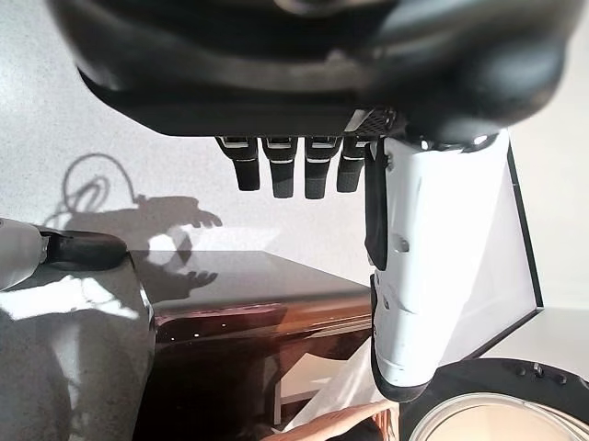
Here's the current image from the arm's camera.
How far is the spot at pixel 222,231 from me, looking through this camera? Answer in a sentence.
The camera's distance to the spot at pixel 222,231 comes out to 643 mm.

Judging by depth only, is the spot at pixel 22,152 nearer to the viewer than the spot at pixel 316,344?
no

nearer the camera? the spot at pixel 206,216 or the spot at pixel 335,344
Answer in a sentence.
Of the two, the spot at pixel 206,216 and the spot at pixel 335,344, the one nearest the camera is the spot at pixel 335,344.

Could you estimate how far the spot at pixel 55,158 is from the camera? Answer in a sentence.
From the viewpoint of this photo, the spot at pixel 55,158 is 505 mm away.

